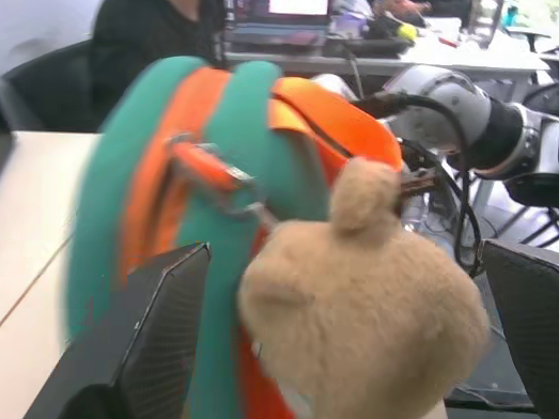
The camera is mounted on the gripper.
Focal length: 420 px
In reality, the tan plush bear is 66 millimetres wide.
